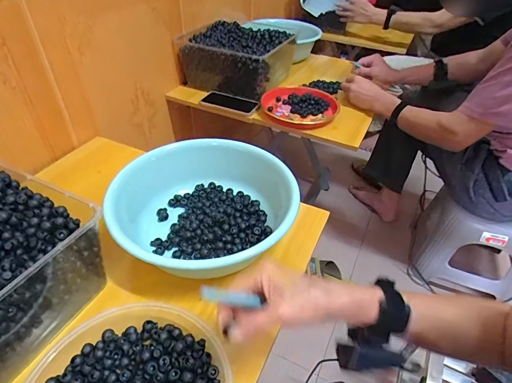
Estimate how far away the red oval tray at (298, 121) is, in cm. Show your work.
Opposite edges: (261, 97), (336, 115)
Real size ≈ 21.5 cm
Size in pixels = √((336 − 261)² + (115 − 97)²) = 77 px
Focal length ≈ 330 px
Depth = focal length × real size / size in pixels = 330 × 21.5 / 77 = 92.1 cm
